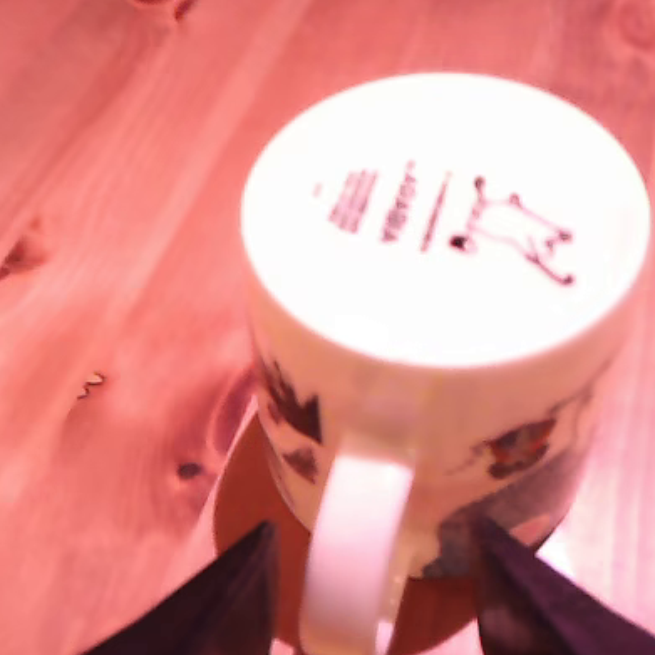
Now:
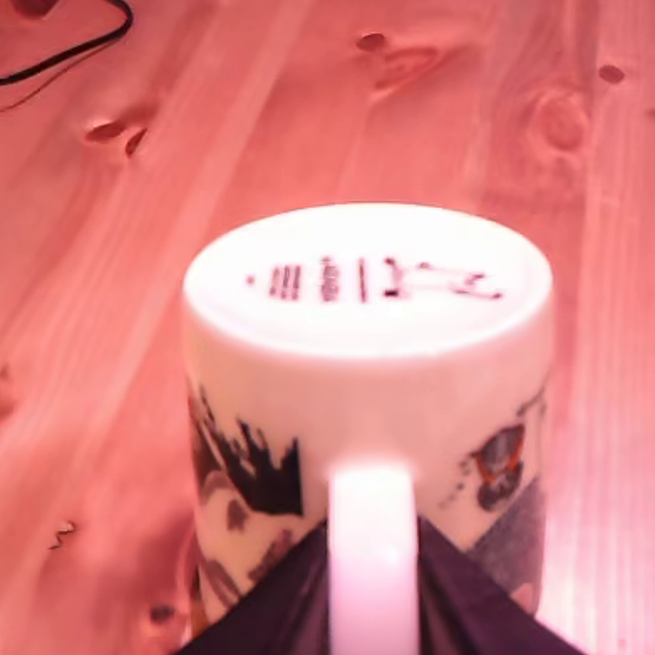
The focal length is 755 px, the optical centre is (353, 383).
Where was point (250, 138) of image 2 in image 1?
[307, 10]
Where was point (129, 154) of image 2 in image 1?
[178, 18]
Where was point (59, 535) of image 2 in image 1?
[87, 385]
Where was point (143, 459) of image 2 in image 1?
[177, 321]
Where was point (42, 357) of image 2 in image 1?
[77, 212]
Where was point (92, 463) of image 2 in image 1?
[124, 319]
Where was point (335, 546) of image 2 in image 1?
moved
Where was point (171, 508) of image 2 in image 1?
[205, 369]
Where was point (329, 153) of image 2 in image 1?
[389, 32]
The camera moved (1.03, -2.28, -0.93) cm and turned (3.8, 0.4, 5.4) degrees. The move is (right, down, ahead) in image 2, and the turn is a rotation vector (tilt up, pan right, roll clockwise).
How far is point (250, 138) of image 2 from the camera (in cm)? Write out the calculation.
In image 1: (307, 10)
Lens distortion: small
Without the rotation = (307, 10) rotated by (-3.8, -0.4, -5.4) degrees = (272, 76)
Shift in y = 76 - 138 = -62 px
Pixels from centre = 76 - 383 = -307 px
Depth = (focal length * move down - pixels from centre * move ahead) / shift = (755 * (-2.28) - (-307) * (-0.93)) / (-62) = (-1721.4 - 285.51) / (-62) = -2006.91 / (-62) = 32.4 cm
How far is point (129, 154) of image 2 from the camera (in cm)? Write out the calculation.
In image 1: (178, 18)
Lens distortion: small
Without the rotation = (178, 18) rotated by (-3.8, -0.4, -5.4) degrees = (147, 95)
Shift in y = 95 - 154 = -59 px
Pixels from centre = 95 - 383 = -288 px
Depth = (focal length * move down - pixels from centre * move ahead) / shift = (755 * (-2.28) - (-288) * (-0.93)) / (-59) = (-1721.4 - 267.84) / (-59) = -1989.24 / (-59) = 33.7 cm
